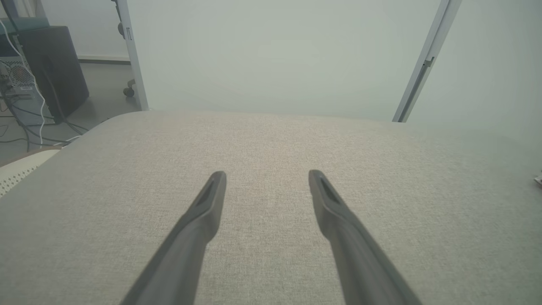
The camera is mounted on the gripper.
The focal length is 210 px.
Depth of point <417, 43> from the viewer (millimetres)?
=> 661 millimetres
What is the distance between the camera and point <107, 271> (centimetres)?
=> 18 centimetres
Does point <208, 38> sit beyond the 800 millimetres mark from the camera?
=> no
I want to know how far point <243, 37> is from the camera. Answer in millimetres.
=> 614 millimetres
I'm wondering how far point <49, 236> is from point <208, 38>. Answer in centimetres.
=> 58 centimetres
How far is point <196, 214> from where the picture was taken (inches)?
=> 3 inches
